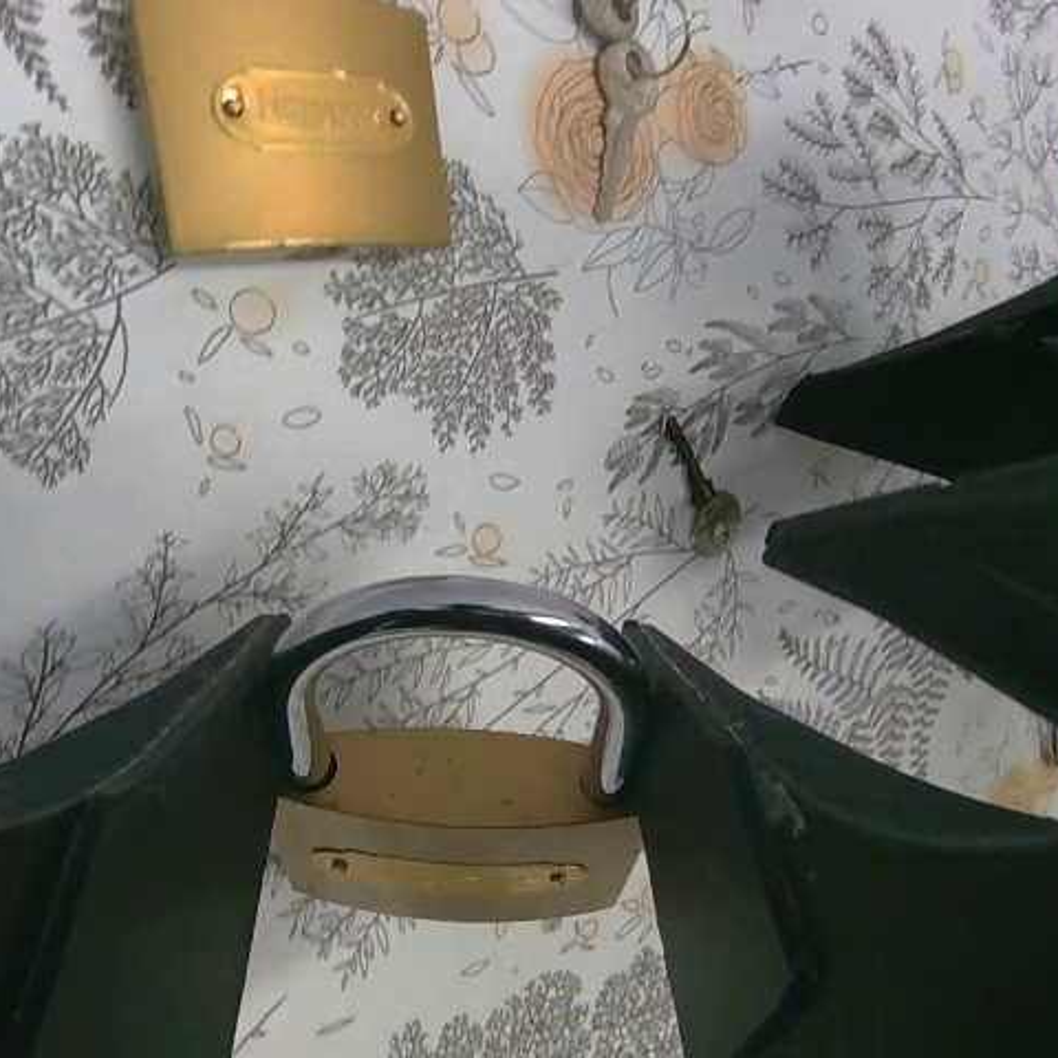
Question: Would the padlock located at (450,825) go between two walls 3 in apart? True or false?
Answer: true

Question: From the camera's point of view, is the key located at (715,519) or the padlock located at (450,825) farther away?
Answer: the key

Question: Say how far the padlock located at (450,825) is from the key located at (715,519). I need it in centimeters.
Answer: 13.5 cm

